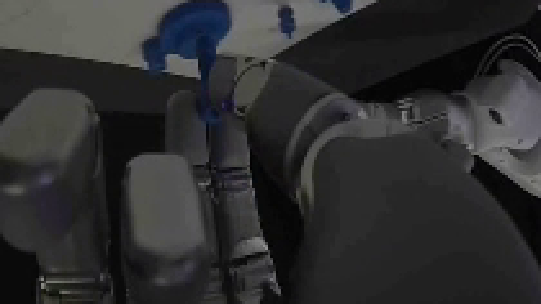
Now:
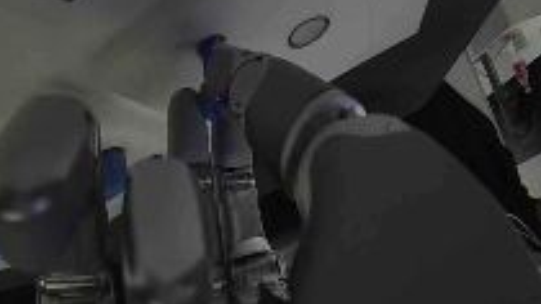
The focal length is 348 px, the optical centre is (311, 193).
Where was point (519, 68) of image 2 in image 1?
out of view
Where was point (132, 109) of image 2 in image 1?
out of view
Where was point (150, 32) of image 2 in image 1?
out of view
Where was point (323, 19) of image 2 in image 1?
out of view
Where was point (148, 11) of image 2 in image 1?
out of view
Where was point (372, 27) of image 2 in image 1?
out of view
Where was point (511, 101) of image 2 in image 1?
out of view
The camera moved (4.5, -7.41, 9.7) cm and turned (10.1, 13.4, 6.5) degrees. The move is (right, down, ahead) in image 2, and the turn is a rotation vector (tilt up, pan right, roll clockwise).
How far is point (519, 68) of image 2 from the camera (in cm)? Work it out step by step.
Same point in image 1: out of view, so can't triangulate
Depth: about 146.0 cm
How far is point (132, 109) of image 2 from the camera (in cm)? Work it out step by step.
Same point in image 1: out of view, so can't triangulate
Depth: about 14.6 cm
